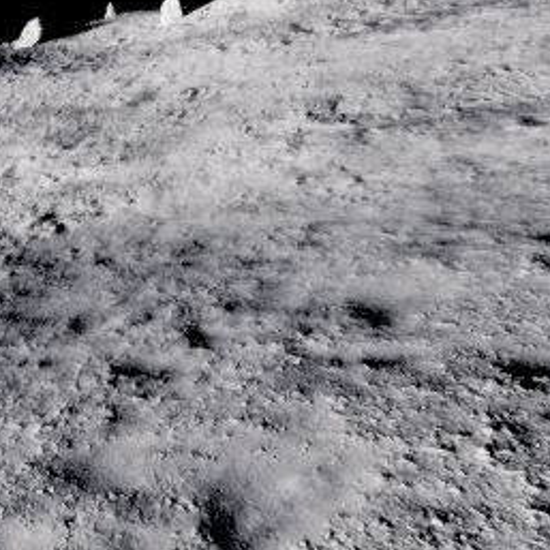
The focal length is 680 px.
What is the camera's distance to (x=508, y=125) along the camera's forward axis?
17.7 meters

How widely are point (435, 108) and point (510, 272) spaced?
13.3 meters

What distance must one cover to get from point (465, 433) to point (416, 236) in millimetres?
6080

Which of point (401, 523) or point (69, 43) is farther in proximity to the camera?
point (69, 43)

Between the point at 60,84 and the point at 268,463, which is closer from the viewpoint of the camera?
the point at 268,463

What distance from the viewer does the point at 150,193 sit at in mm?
19430

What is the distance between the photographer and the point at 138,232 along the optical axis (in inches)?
609

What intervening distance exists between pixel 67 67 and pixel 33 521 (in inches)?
2213

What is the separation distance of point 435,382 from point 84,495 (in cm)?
319

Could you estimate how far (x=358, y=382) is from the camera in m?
6.48

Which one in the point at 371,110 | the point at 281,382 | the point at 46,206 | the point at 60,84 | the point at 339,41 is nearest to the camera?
the point at 281,382

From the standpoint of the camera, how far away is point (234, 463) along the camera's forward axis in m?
5.35

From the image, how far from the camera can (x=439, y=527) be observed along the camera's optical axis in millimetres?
4263

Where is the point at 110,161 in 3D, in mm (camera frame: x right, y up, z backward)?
(-6004, 3945, -25428)

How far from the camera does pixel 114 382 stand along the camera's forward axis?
738 centimetres

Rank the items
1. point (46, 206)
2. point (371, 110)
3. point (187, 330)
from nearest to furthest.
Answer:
1. point (187, 330)
2. point (46, 206)
3. point (371, 110)

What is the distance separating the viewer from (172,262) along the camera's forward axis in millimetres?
12340

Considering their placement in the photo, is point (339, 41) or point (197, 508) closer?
point (197, 508)

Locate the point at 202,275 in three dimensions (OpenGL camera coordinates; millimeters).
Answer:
(-1190, -36, -11157)

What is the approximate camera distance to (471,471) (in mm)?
4810

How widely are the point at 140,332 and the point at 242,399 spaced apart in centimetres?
284

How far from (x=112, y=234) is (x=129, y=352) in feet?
26.2

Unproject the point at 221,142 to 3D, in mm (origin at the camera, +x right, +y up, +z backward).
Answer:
(-1893, 4122, -23829)
